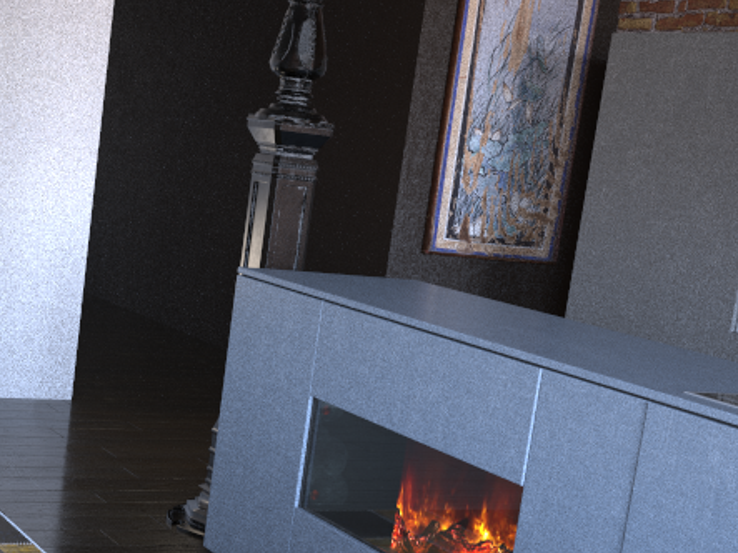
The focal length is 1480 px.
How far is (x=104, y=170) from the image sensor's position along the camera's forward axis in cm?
1002

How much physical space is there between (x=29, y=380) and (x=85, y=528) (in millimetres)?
1951

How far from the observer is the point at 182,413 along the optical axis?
629cm

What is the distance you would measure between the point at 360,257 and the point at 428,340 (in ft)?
12.6

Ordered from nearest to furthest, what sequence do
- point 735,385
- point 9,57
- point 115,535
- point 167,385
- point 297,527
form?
point 735,385 → point 297,527 → point 115,535 → point 9,57 → point 167,385

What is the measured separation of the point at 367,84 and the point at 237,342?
332 cm

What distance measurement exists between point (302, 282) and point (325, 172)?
3.61 m

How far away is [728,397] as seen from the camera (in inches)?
110

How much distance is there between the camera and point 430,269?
23.4 feet

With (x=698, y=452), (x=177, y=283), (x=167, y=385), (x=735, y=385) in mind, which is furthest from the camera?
(x=177, y=283)

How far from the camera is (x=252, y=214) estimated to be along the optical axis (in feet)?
14.8

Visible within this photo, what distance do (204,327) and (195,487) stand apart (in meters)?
3.61

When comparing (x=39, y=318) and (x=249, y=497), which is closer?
(x=249, y=497)

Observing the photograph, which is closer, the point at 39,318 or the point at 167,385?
the point at 39,318

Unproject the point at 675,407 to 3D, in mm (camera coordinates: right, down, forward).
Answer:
(549, 239, 2740)

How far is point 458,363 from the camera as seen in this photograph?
328cm

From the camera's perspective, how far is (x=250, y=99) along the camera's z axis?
828cm

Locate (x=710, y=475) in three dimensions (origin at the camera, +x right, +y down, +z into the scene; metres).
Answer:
(0.59, 0.35, 2.64)

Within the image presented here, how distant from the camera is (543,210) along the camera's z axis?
737 centimetres

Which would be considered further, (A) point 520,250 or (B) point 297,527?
(A) point 520,250

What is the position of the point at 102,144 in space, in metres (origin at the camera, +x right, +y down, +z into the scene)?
(-1.82, -0.91, 10.08)

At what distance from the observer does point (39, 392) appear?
6164 mm

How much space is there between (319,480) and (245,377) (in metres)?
0.46
